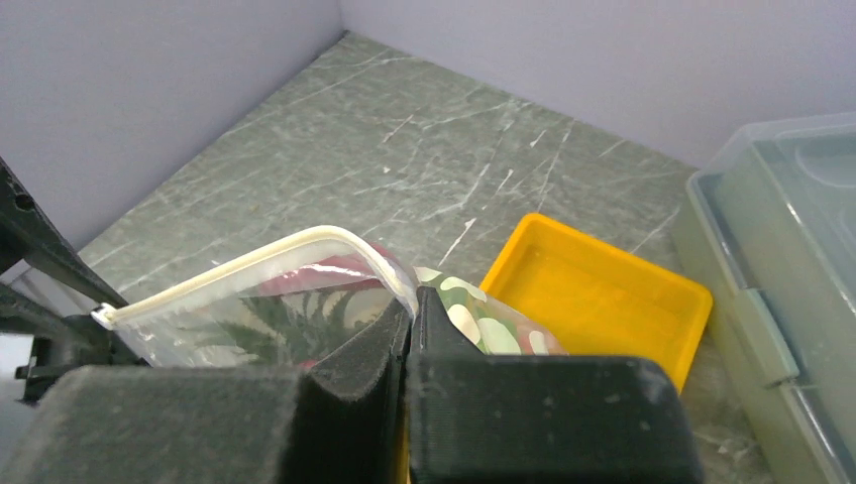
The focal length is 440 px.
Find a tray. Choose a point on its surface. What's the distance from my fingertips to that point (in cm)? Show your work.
Where the fingertips would meet: at (418, 295), depth ~ 14.9 cm
Tray: at (616, 307), depth ~ 57.9 cm
Forward = object depth - fingertip depth = 57.9 - 14.9 = 43.0 cm
Right of the fingertips ~ 24.5 cm
Down from the fingertips ~ 7.0 cm
Total distance = sqrt(forward**2 + right**2 + down**2) = sqrt(43.0**2 + 24.5**2 + 7.0**2) = 50.0 cm
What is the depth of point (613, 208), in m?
0.67
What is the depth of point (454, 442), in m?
0.03
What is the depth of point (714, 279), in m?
0.52
